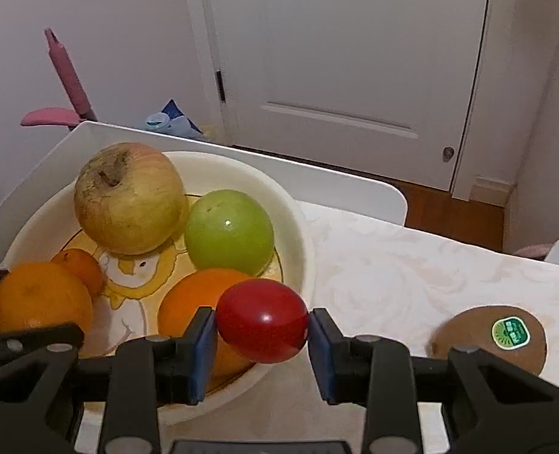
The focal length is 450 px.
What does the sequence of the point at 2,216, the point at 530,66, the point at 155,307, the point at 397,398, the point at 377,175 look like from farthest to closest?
the point at 377,175
the point at 530,66
the point at 2,216
the point at 155,307
the point at 397,398

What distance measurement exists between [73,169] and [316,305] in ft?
0.750

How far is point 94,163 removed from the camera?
9.86 inches

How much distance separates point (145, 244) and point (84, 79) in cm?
78.8

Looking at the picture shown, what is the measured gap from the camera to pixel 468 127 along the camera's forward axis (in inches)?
42.54

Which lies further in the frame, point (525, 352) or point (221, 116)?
point (221, 116)

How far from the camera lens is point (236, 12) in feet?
3.598

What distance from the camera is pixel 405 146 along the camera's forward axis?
1.215 metres

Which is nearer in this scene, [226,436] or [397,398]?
[397,398]

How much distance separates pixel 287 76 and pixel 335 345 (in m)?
1.177

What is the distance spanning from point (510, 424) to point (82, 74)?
3.259 feet

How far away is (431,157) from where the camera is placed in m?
1.206

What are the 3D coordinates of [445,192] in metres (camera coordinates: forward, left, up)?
(1.278, -0.494, 0.100)

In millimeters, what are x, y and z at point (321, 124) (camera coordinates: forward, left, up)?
(1271, -123, 294)

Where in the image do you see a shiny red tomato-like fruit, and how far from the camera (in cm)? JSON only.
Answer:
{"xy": [263, 321], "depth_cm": 12.7}

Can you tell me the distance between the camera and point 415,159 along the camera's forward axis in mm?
1233

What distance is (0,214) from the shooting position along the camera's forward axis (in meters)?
0.288

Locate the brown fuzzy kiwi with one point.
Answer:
[489, 339]

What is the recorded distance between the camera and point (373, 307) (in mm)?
249
